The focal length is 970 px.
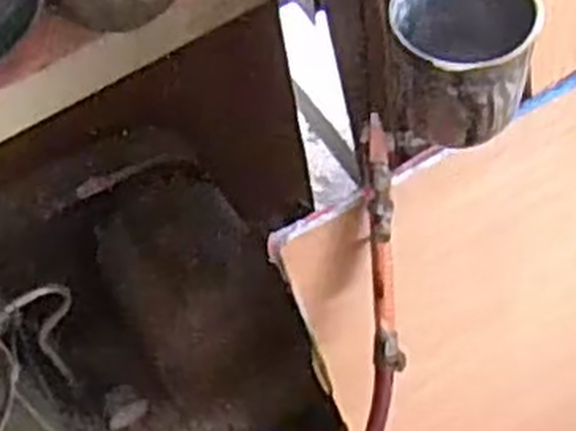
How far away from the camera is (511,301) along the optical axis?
761 millimetres

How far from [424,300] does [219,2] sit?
29.3 centimetres

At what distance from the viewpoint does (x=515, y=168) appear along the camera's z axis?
64.2cm

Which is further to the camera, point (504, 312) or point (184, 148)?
point (184, 148)

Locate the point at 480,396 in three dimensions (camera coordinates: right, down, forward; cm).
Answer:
(16.7, 15.8, 83.4)

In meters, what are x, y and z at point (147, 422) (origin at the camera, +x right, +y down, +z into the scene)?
(-0.159, 0.235, 1.115)

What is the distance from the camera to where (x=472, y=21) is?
57.2 cm

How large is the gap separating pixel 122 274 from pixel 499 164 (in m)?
0.562

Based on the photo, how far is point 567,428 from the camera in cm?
93.5

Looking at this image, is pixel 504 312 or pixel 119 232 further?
pixel 119 232

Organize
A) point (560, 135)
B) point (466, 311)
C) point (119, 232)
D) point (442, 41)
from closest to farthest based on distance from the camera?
1. point (442, 41)
2. point (560, 135)
3. point (466, 311)
4. point (119, 232)

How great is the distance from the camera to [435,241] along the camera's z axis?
66.3cm

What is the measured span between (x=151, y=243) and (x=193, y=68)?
0.645ft

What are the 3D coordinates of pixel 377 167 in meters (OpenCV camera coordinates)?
(0.052, -0.028, 0.571)

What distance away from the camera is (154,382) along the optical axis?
1101 millimetres

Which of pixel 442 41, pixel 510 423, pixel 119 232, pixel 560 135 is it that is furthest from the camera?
pixel 119 232

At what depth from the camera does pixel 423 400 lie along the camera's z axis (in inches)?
31.04

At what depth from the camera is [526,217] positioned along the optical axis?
687 mm

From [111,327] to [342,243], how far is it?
1.750 feet

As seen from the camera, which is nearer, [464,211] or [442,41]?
[442,41]

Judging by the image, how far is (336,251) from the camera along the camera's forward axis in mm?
622

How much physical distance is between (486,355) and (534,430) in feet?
0.526

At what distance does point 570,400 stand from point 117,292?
1.639ft
